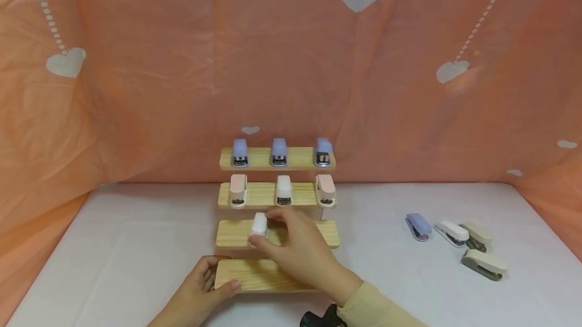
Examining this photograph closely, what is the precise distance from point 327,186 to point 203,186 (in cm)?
34.4

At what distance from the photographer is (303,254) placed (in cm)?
44.7

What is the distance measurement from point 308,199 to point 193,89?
274mm

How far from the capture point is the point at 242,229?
1.759ft

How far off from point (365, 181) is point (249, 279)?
13.88 inches

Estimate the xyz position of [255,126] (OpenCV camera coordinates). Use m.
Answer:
(-0.062, -0.072, 0.544)

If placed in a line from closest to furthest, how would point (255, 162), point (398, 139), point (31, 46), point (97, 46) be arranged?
point (31, 46)
point (97, 46)
point (255, 162)
point (398, 139)

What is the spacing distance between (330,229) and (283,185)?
118 mm

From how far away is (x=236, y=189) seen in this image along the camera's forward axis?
505mm

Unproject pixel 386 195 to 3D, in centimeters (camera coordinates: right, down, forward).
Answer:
(21.3, 7.9, 73.0)

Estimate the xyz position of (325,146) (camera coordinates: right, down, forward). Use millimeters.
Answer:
(57, -32, 527)

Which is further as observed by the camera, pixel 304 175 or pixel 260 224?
pixel 304 175

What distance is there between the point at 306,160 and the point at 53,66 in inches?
16.16

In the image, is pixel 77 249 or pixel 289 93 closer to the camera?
pixel 289 93

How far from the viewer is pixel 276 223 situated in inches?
21.60

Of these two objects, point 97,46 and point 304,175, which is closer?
point 97,46

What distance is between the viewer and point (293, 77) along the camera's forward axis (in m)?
0.461

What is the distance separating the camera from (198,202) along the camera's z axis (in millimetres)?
702

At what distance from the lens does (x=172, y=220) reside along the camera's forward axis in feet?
2.159

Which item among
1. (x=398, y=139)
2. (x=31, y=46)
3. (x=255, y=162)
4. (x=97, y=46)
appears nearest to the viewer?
(x=31, y=46)

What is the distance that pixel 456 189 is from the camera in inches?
30.13

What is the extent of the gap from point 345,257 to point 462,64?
0.427m

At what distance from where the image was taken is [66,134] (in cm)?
48.9
